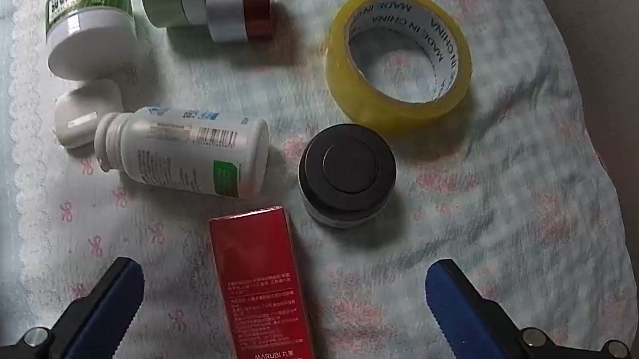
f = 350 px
The width across the black-lidded pot at (346, 173) works out to 52mm.
Between the yellow tape roll at (402, 12) and the red box at (251, 244), the more distant from the lens is the yellow tape roll.
